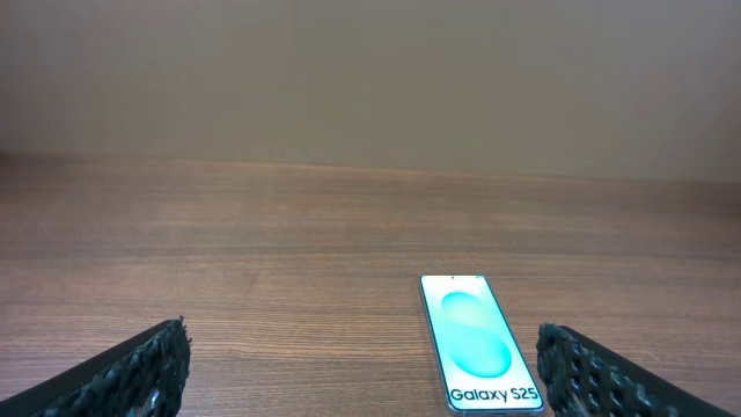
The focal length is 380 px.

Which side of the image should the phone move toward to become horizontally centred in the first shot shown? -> left
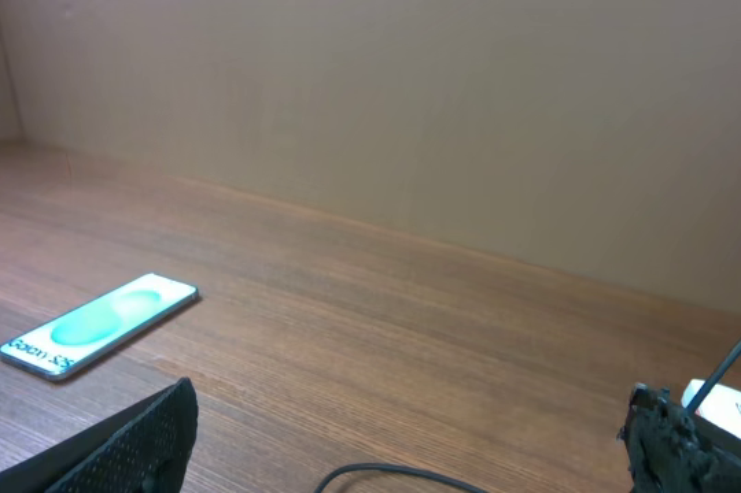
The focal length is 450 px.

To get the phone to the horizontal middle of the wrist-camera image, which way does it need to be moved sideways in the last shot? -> right
